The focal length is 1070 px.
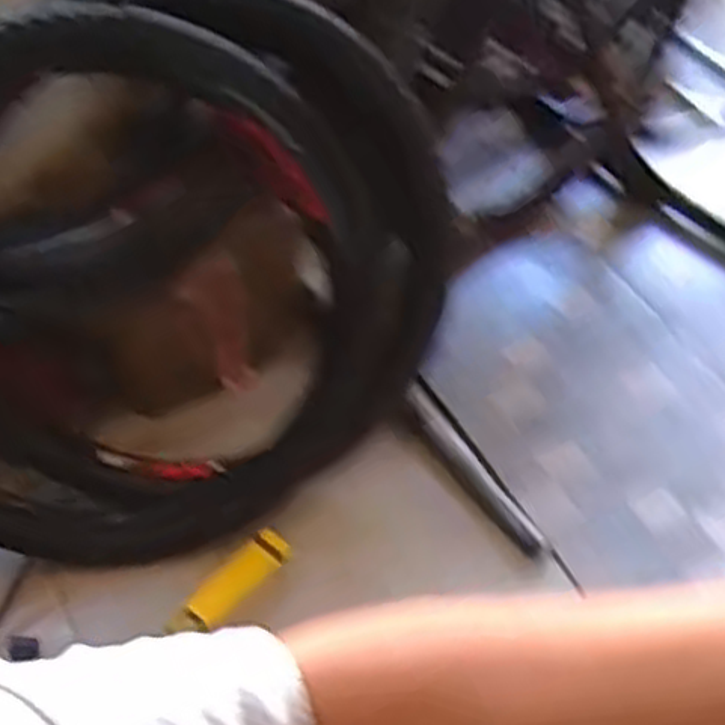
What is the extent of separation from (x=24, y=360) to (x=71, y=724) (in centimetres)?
119.3

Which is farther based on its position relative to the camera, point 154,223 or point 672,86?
point 672,86

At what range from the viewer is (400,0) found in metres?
1.650

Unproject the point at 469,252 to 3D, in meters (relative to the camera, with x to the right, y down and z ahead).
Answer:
(0.175, -0.179, 1.813)

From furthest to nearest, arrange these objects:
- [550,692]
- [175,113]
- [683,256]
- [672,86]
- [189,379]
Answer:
[672,86]
[683,256]
[189,379]
[175,113]
[550,692]

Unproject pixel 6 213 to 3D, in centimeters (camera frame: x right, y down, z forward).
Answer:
(-42.5, -17.6, 128.0)

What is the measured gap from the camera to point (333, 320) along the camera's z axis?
1.372m

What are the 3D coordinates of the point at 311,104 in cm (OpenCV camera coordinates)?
(-5.9, -28.6, 122.8)

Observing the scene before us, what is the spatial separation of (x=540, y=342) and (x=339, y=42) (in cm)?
71.0

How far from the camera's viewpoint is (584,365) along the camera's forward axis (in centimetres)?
175.3

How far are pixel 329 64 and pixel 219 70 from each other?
4.82 inches

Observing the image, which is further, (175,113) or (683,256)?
(683,256)

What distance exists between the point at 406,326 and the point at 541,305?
0.485m

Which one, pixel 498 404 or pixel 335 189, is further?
pixel 498 404

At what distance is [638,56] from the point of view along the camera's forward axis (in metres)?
1.934

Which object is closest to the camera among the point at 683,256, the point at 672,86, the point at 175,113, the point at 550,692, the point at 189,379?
the point at 550,692

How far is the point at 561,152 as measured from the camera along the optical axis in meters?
2.090

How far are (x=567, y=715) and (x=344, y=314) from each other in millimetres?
1077

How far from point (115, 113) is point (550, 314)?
0.840m

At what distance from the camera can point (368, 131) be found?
1253mm

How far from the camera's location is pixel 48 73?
3.861 feet

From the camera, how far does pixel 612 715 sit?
0.298 m

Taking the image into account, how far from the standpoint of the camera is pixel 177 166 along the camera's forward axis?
1.300 meters
